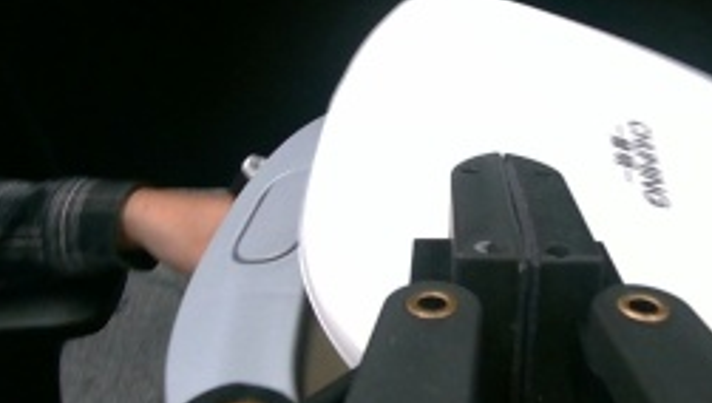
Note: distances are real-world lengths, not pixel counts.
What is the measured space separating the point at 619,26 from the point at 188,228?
100.1 cm

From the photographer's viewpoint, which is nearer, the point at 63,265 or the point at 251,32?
the point at 63,265

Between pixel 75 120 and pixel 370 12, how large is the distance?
2.160 ft

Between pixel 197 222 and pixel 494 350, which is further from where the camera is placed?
pixel 197 222

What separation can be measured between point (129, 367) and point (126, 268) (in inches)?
39.62

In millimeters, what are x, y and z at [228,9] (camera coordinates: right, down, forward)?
(-231, -354, 1153)

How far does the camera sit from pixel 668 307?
0.068 meters

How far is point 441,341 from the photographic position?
0.217 feet

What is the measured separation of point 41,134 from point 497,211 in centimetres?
145.2

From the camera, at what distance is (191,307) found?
17.3cm

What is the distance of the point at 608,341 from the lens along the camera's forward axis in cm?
6.5

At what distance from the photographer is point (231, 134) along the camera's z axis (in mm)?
1335

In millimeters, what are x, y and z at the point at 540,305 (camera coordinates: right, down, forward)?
(24, 13, 79)

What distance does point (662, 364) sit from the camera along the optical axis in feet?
0.196

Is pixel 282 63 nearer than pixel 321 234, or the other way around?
pixel 321 234

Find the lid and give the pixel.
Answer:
(631,188)

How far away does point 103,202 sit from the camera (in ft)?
1.528

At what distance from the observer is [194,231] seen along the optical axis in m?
0.456
